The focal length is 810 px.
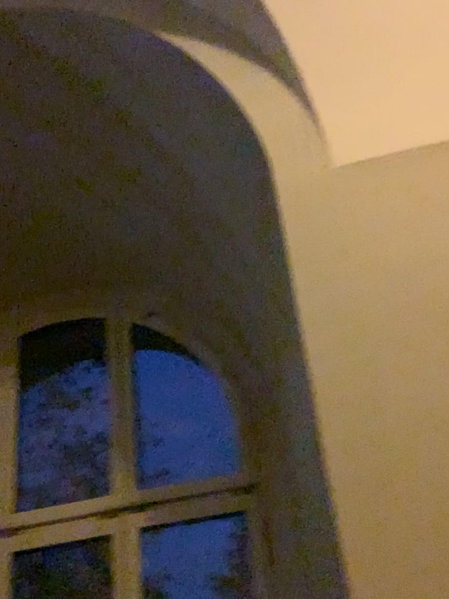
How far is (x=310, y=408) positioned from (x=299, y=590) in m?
1.29

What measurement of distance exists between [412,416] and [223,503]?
1.59 metres

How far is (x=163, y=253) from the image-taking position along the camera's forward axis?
10.9 feet

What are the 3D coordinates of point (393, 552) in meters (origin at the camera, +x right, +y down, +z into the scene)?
(0.32, 0.48, 1.51)

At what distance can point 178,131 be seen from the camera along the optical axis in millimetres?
2661

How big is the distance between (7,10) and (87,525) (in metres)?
1.93

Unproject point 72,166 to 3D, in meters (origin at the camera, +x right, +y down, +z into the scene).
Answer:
(-0.60, -0.52, 3.18)

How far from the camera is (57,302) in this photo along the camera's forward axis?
12.3 ft

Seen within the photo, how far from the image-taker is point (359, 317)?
5.91 feet

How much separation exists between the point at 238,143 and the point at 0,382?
183cm

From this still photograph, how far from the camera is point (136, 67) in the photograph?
8.62 feet

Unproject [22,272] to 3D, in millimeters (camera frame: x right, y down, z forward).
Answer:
(-923, -124, 3687)

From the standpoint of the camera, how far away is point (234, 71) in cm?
228

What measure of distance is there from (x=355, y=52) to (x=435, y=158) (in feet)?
1.28

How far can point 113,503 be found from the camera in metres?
3.16

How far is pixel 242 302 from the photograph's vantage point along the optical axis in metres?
2.95

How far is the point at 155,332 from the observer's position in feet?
12.2

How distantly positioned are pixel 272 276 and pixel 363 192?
45 cm
